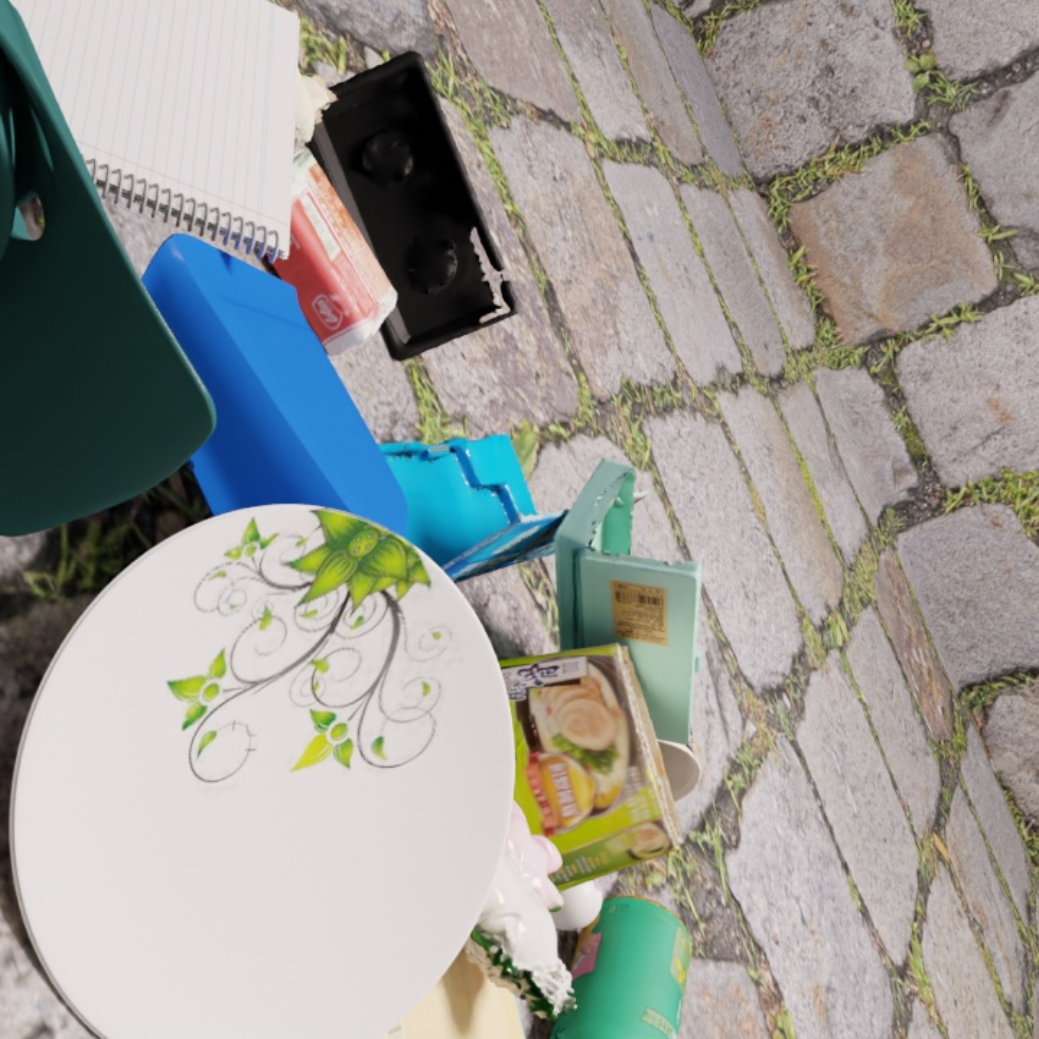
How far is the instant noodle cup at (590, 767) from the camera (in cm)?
74.5
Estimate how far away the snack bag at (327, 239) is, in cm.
81.5
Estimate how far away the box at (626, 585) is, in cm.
79.1
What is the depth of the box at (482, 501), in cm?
81.6
